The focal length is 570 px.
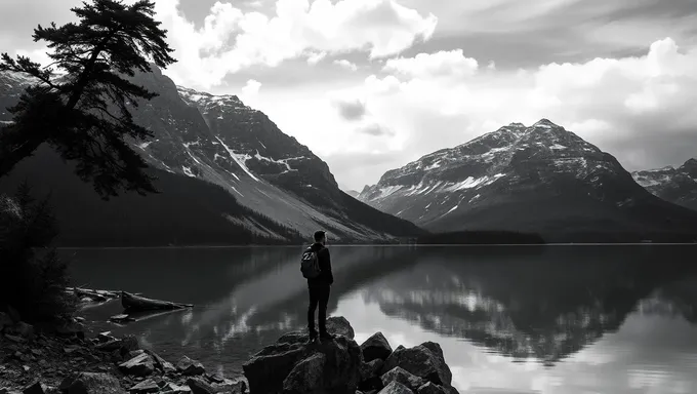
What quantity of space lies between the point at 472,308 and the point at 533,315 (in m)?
7.17

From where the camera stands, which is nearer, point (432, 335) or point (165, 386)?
point (165, 386)

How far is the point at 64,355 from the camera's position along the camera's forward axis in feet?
74.2

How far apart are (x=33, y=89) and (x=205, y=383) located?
50.3ft

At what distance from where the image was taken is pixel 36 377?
19.2 meters

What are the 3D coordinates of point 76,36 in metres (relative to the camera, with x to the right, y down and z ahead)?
(-12.02, -7.09, 25.09)

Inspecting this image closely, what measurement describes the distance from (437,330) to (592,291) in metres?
42.8

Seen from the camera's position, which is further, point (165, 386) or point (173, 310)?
point (173, 310)

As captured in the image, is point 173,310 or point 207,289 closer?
point 173,310

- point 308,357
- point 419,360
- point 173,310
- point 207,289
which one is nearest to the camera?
point 308,357

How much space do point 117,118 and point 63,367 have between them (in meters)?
11.7

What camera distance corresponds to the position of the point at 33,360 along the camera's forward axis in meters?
20.6

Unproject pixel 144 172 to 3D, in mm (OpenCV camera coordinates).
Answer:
(-9935, -1170, 27594)

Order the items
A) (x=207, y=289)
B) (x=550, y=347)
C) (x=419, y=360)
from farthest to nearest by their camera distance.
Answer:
(x=207, y=289) → (x=550, y=347) → (x=419, y=360)

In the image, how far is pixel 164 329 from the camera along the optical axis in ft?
139

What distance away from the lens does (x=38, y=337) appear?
23.5 metres

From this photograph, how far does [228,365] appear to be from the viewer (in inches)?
1198

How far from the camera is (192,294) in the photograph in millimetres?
68938

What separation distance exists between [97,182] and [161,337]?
15.6 metres

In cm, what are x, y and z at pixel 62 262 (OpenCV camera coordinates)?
(-1372, 312, 2720)

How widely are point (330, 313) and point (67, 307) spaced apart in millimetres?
31258

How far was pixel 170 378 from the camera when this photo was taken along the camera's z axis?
2338cm

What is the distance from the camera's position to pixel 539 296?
242ft
